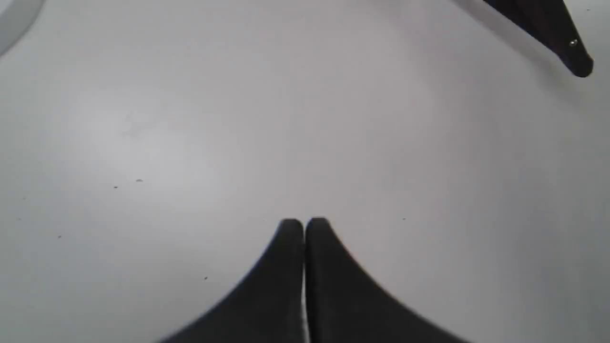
The spot at (68, 244) appears at a camera distance of 23 centimeters.
The spot at (152, 245) lies at roughly 24 centimeters from the camera.
The distance from the spot at (69, 79) to the spot at (306, 95) is 14 centimeters.
The range from the camera to the spot at (306, 95) is 28 centimeters.
The photo places the spot at (330, 206) at a depth of 28 centimeters.
The estimated depth of the spot at (334, 89) from the camera is 29 centimeters.
Taking the spot at (69, 79) as the reference, the spot at (519, 232) is farther away by 8 centimeters.
